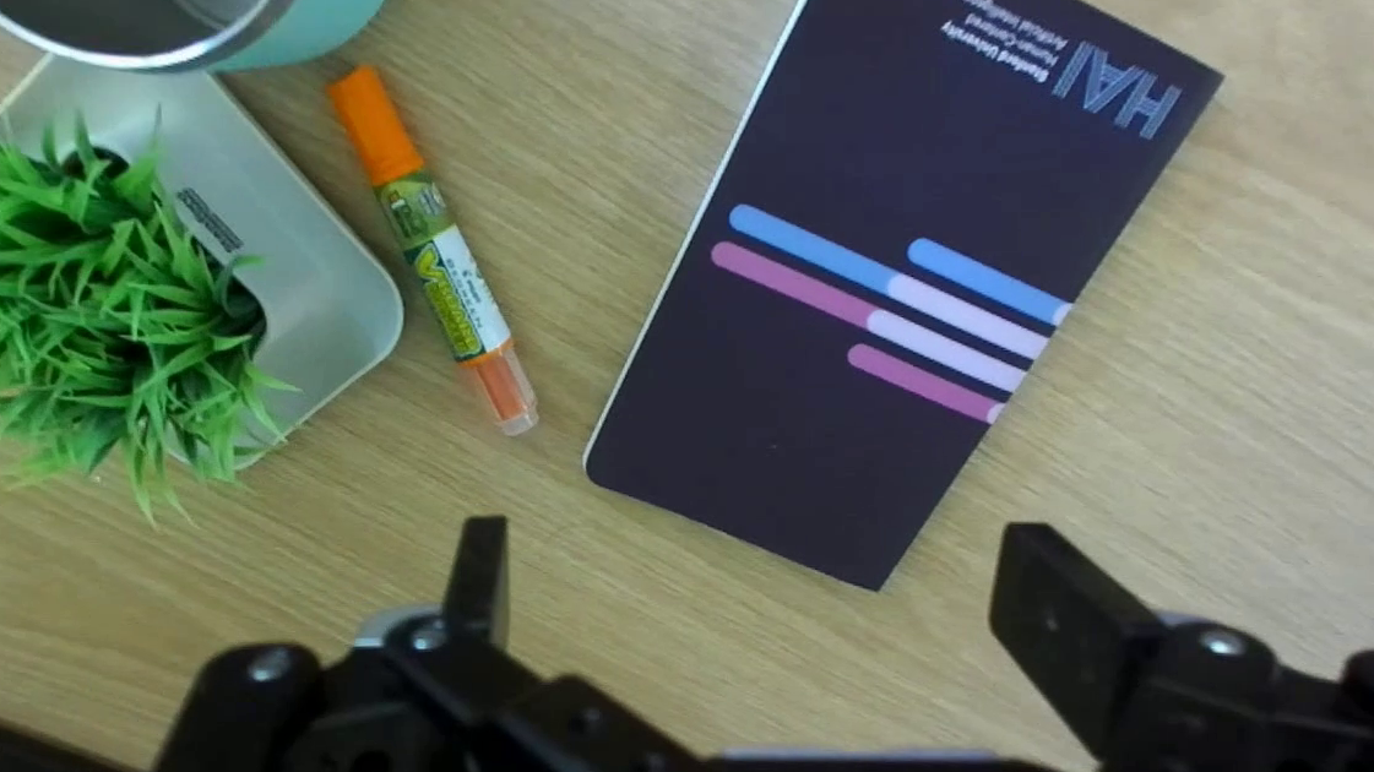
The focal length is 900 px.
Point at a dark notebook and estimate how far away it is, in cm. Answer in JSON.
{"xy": [967, 123], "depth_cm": 28.3}
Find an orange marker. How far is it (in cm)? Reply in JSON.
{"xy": [439, 257], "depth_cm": 29.6}
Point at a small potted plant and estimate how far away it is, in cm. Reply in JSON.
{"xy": [151, 322], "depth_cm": 24.6}
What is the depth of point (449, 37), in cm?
28.7
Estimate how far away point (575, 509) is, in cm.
35.4
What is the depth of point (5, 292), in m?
0.245
